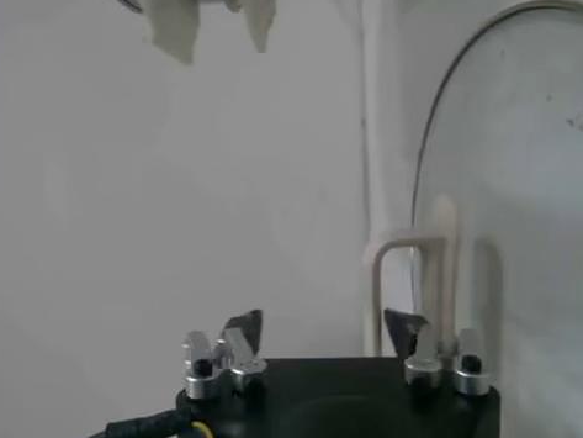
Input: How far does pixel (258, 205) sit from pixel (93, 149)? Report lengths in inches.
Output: 10.1 inches.
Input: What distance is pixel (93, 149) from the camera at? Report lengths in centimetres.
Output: 60.6 centimetres.
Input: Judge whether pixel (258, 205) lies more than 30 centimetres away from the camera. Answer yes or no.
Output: Yes.
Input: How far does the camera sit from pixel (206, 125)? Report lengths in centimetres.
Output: 60.3 centimetres.
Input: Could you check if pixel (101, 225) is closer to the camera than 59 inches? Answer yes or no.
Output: Yes.
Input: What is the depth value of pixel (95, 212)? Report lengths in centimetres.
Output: 62.0 centimetres.
